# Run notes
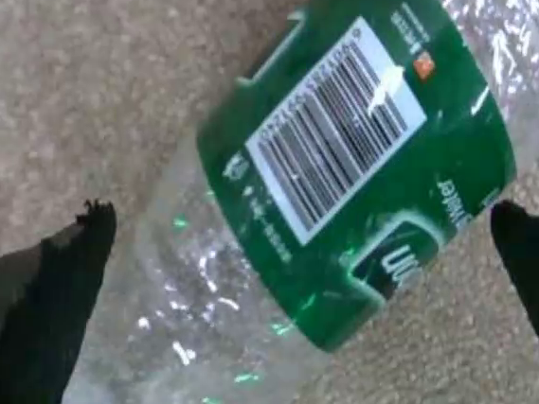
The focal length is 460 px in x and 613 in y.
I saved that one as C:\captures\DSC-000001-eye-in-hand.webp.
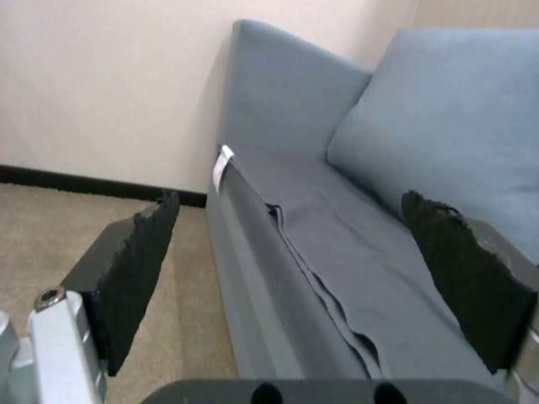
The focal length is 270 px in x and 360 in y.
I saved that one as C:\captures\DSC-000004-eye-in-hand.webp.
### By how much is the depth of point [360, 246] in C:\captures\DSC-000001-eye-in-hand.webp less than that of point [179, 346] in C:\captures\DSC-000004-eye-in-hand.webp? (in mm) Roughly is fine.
515 millimeters

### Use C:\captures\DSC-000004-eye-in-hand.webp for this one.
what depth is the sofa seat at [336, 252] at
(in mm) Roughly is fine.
About 426 millimeters

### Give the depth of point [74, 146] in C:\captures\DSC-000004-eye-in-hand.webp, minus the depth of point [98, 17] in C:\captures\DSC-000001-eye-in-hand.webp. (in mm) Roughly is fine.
771 millimeters

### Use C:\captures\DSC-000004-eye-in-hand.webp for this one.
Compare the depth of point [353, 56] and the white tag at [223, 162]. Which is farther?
Point [353, 56]

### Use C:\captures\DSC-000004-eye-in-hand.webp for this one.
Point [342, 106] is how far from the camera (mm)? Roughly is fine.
About 1008 millimeters

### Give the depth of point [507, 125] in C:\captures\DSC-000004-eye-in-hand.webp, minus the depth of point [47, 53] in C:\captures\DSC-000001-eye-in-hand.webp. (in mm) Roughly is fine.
440 millimeters

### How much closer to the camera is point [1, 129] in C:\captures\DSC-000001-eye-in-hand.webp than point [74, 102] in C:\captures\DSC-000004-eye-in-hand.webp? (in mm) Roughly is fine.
730 millimeters

